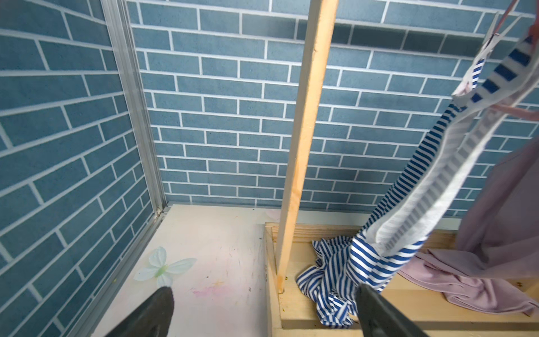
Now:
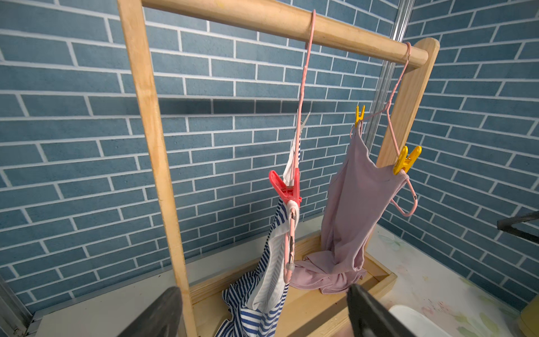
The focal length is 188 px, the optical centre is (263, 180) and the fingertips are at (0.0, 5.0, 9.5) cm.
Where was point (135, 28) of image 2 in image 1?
out of view
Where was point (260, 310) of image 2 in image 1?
[378, 253]
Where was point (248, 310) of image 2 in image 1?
[363, 246]
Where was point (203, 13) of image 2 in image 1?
out of view
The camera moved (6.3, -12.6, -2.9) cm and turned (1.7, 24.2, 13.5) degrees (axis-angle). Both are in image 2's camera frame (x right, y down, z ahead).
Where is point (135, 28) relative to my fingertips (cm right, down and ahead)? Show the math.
Match in image 1: out of view, so can't triangulate
Depth by eye ~ 14.3 cm
Right of the camera ~ -9.7 cm
Down from the camera ~ -10.8 cm
From the fingertips = (right, down, depth) - fingertips = (-9.7, -10.8, 14.3) - (0.0, 5.0, 9.5) = (-9.7, -15.8, 4.8) cm
Is that point where the fingertips would close? no
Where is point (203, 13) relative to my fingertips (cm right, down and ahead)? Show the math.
Match in image 1: out of view, so can't triangulate
Depth by eye ~ 17.2 cm
Right of the camera ~ -5.5 cm
Down from the camera ~ -14.2 cm
From the fingertips = (right, down, depth) - fingertips = (-5.5, -14.2, 17.2) - (0.0, 5.0, 9.5) = (-5.5, -19.2, 7.7) cm
Is that point where the fingertips would close? no
